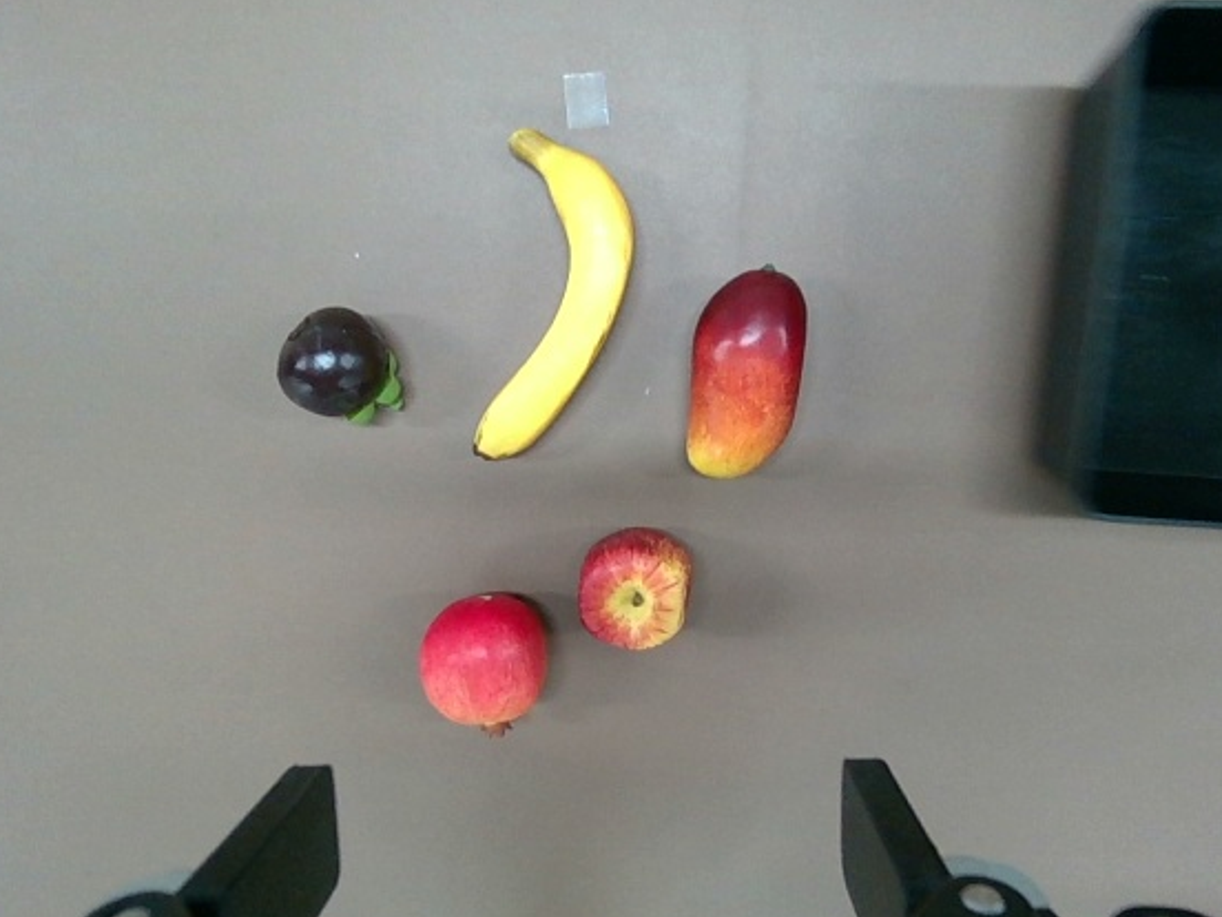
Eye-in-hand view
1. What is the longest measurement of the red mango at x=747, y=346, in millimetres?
Around 113 millimetres, longest side.
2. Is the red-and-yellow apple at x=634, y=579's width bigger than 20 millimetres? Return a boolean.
True
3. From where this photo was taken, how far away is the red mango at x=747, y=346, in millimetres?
The camera is 461 millimetres from the red mango at x=747, y=346.
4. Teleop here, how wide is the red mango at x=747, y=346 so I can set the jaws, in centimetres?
Around 6.0 centimetres across.
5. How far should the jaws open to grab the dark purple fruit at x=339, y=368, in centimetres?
About 6.4 centimetres across.
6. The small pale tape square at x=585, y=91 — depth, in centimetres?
Estimated at 48.9 centimetres.
